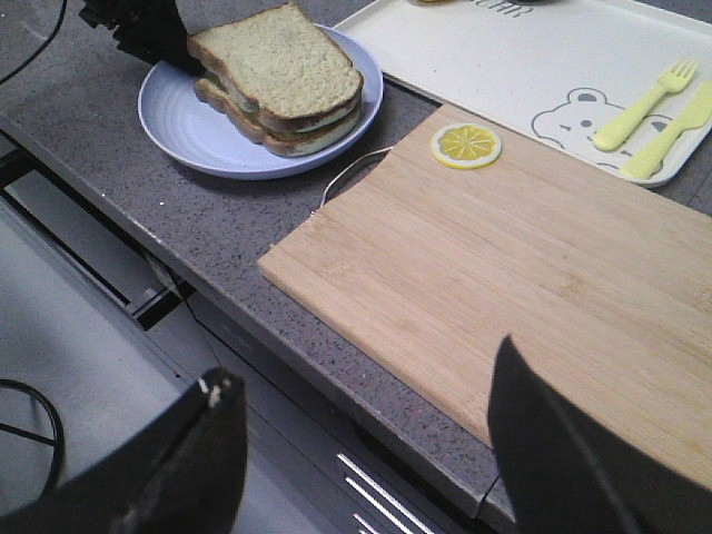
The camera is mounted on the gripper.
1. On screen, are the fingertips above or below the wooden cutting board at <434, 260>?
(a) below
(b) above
(a)
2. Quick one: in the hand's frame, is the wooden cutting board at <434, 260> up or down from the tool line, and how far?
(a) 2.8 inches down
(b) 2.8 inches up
(a)
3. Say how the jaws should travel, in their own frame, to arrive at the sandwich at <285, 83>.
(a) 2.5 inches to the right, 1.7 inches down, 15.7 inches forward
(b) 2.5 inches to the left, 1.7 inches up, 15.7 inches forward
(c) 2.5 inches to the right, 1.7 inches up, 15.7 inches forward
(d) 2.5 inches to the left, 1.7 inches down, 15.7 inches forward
(b)
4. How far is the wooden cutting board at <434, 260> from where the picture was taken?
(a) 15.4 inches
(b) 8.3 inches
(a)
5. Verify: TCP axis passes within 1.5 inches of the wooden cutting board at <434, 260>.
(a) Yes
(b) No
(b)
